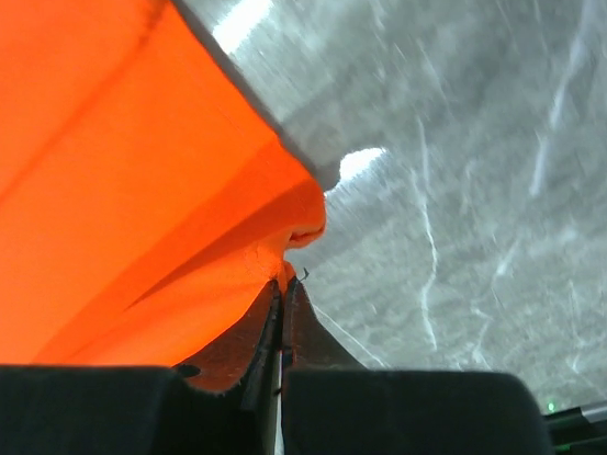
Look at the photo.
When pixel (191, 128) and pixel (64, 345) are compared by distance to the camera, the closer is pixel (191, 128).
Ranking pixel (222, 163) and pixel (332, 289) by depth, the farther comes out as pixel (332, 289).
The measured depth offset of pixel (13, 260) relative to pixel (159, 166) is 6.2 centimeters.
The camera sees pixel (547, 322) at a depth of 21.3 centimeters.
